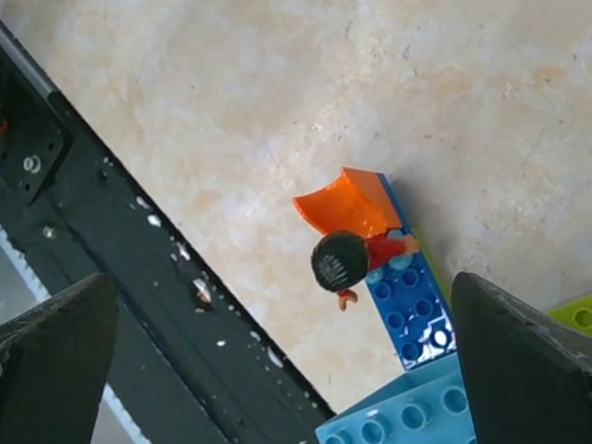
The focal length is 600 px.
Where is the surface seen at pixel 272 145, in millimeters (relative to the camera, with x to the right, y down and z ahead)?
(-14, -46, 363)

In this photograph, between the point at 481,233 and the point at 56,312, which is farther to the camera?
the point at 481,233

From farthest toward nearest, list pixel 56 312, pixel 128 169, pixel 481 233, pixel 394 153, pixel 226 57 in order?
pixel 128 169 → pixel 226 57 → pixel 394 153 → pixel 481 233 → pixel 56 312

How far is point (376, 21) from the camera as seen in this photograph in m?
0.327

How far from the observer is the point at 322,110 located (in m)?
0.346

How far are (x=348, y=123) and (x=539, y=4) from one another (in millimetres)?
114

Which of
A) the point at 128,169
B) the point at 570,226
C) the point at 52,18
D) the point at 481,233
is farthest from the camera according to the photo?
the point at 52,18

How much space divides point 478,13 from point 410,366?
181 mm

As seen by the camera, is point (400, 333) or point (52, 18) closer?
point (400, 333)

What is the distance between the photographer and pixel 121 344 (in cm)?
42.0

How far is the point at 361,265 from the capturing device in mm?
251

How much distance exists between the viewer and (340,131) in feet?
1.117

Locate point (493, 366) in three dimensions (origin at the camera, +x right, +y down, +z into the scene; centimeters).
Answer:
(3.9, 2.8, 11.8)

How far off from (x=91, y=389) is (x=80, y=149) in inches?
13.82

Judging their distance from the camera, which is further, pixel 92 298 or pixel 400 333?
pixel 400 333

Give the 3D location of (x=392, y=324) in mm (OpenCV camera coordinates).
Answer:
(48, 51, 301)

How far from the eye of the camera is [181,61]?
1.306 feet

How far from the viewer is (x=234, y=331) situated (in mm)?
377

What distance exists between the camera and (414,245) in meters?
0.278

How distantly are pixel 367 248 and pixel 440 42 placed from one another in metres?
0.127

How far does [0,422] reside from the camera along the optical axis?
0.089m

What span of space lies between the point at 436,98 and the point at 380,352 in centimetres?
14.0
